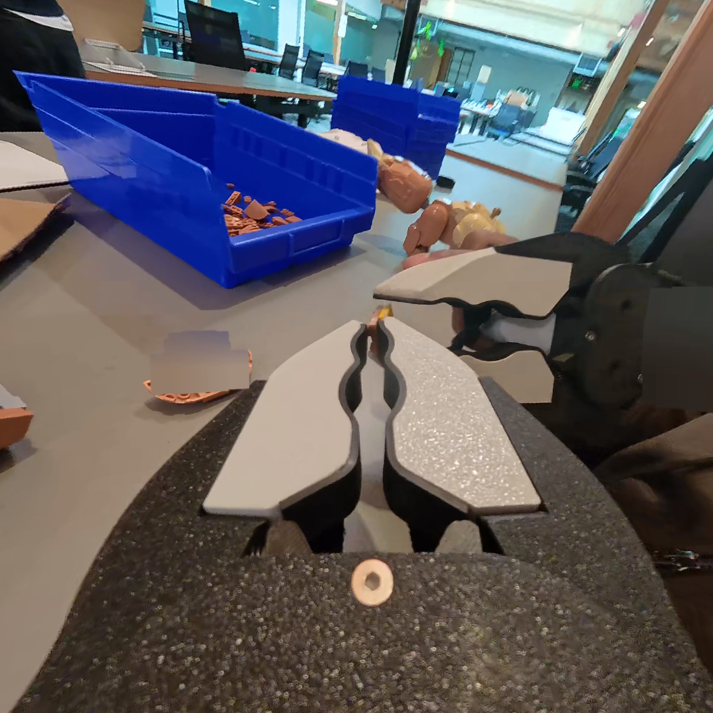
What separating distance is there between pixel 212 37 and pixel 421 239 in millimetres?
3314

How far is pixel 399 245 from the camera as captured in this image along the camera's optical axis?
18.45 inches

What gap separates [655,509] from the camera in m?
0.18

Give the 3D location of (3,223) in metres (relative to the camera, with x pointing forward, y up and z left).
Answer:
(0.317, 0.119, 0.306)

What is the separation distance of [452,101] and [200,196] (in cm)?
96.5

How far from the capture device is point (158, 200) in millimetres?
299

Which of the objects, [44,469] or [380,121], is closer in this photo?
[44,469]

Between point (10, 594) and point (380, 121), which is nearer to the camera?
point (10, 594)

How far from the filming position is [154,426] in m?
0.20

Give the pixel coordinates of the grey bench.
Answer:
(77,315)

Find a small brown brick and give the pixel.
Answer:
(374, 339)

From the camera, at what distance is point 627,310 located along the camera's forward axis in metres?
0.16

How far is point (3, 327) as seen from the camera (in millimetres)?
237

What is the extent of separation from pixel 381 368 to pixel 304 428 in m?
0.19

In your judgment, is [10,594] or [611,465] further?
[611,465]

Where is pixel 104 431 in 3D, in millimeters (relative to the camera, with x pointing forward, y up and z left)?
(195, -39, 134)

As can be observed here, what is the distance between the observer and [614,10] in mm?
4486

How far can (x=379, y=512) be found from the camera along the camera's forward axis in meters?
0.19

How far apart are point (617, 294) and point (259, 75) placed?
3377 millimetres

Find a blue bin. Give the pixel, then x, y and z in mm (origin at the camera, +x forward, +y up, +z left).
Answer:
(179,168), at (255, 138, 127)
